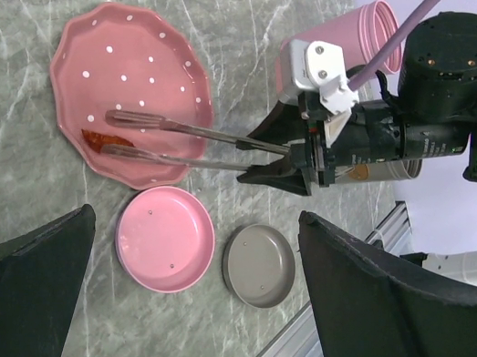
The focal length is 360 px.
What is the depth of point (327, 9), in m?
0.716
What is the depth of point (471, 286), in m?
0.074
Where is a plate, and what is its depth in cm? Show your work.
Pixel: (120, 58)
Edge pixels: (118, 4), (146, 187)
Size in pixels = √((146 − 118)² + (187 − 4)²) = 185 px
Actual size ≈ 19.3 cm
Depth = focal length × actual size ÷ size in pixels = 360 × 19.3 ÷ 185 = 37.6 cm
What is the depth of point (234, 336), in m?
0.477
